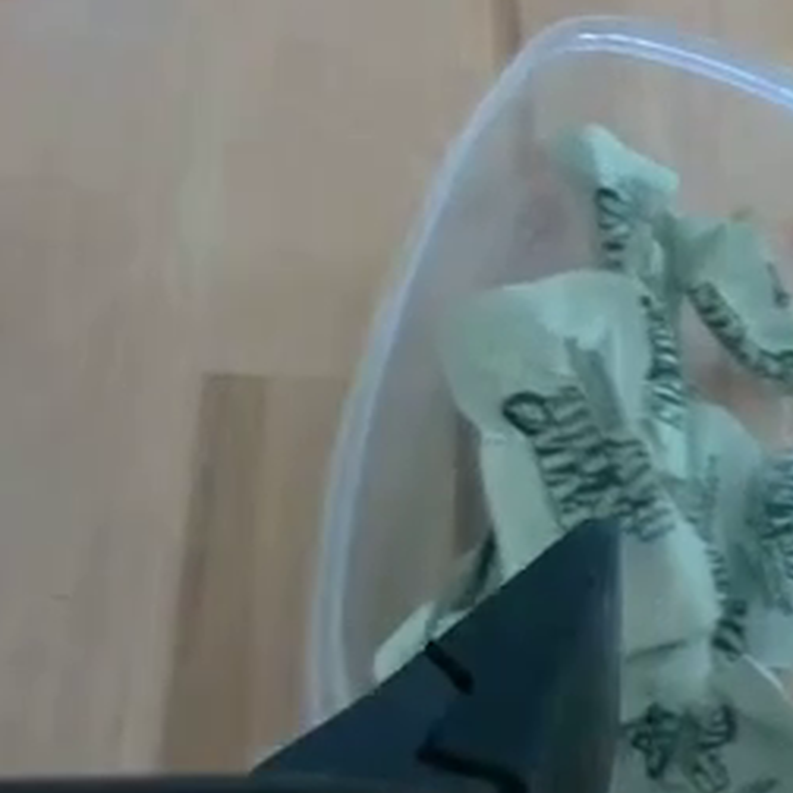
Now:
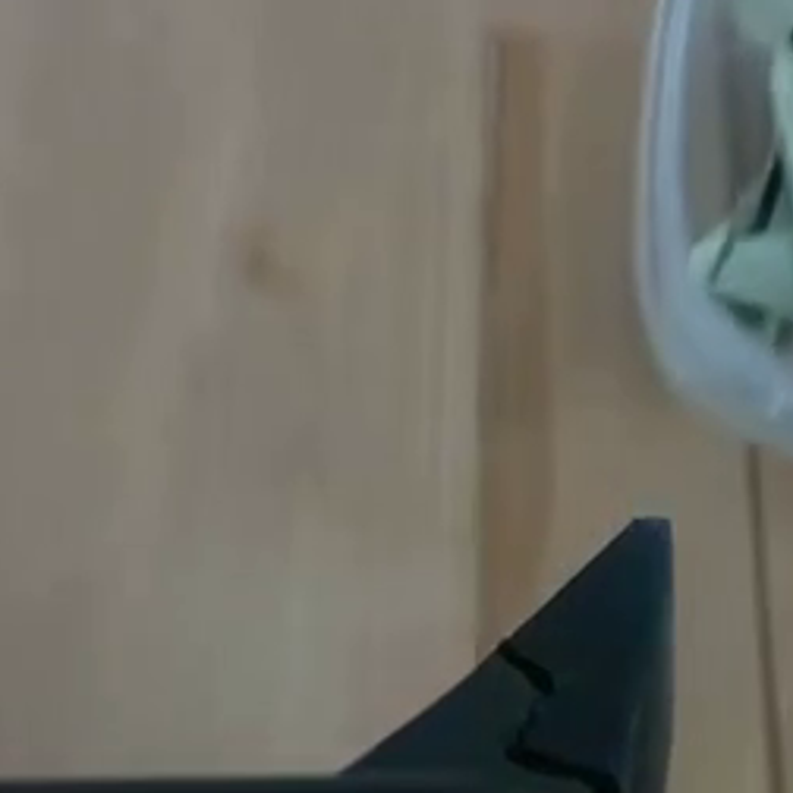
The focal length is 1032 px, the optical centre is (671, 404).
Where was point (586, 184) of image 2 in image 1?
[300, 540]
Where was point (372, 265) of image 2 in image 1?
[44, 646]
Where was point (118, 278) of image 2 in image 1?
out of view
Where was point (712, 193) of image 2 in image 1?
[435, 546]
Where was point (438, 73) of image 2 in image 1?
[145, 425]
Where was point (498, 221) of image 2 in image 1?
[197, 587]
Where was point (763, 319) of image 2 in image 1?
hidden
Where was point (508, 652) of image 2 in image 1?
on the gripper
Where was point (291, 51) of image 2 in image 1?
out of view
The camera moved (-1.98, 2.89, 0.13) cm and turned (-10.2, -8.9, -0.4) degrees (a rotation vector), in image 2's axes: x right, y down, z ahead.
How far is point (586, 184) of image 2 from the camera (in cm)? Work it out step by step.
Match in image 1: (300, 540)
Lens distortion: small
With the camera's turn undone = (300, 540) rotated by (10.2, 8.9, 0.4) degrees = (475, 351)
Disparity in y = 351 − 184 = 167 px
Pixels from centre = 351 − 404 = -53 px
Depth = (focal length × move down − pixels from centre × move ahead) ÷ disparity = (1032 × 2.89 − (-53) × 0.13) ÷ 167 = (2982.48 − (-6.89)) ÷ 167 = 2989.37 ÷ 167 = 17.9 cm
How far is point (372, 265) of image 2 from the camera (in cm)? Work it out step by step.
Match in image 1: (44, 646)
Lens distortion: small
With the camera's turn undone = (44, 646) rotated by (10.2, 8.9, 0.4) degrees = (257, 444)
Disparity in y = 444 − 265 = 179 px
Pixels from centre = 444 − 404 = 40 px
Depth = (focal length × move down − pixels from centre × move ahead) ÷ disparity = (1032 × 2.89 − 40 × 0.13) ÷ 179 = (2982.48 − 5.2) ÷ 179 = 2977.28 ÷ 179 = 16.6 cm
